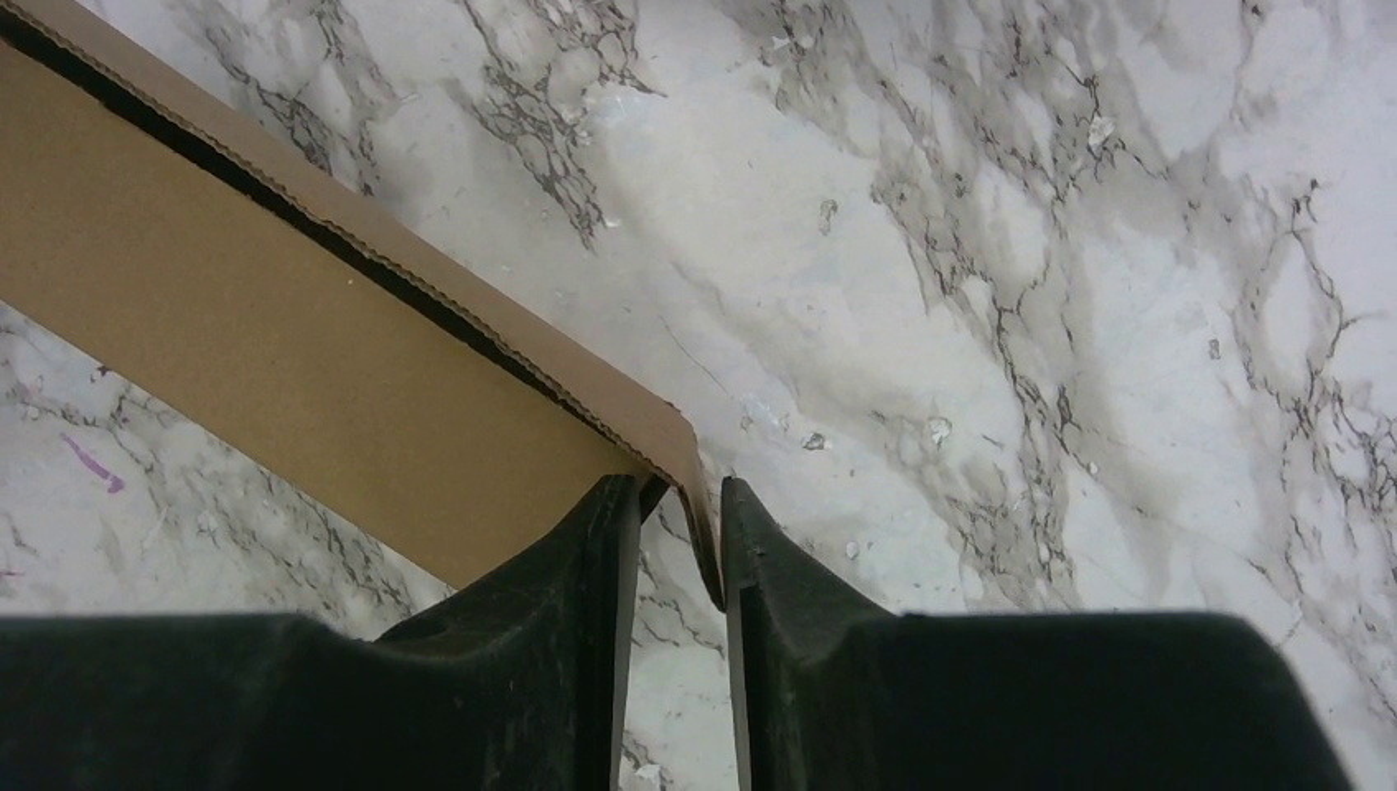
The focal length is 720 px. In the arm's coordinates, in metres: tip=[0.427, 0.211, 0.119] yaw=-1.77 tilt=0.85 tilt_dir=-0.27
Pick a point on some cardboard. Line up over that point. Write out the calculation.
Cardboard: at (201, 262)
Going straight down, the gripper lands at: (667, 446)
Gap right in the picture ≈ -0.109 m
Gap up in the picture ≈ 0.051 m
Picture right, in the arm's axes = (cos(yaw), sin(yaw)) = (cos(-1.77), sin(-1.77)) = (-0.198, -0.980)
Picture up, in the arm's axes = (-sin(yaw), cos(yaw)) = (0.980, -0.198)
Move = gap right × picture right + gap up × picture up = -0.109 × (-0.198, -0.980) + 0.051 × (0.980, -0.198) = (0.072, 0.097) m
Goal = tip + move = (0.427, 0.211) + (0.072, 0.097) = (0.499, 0.308) m
Length of the move = √(0.072² + 0.097²) = 0.121 m
Already lined up (within 0.02 m)? 0.121 ≥ 0.02, so no
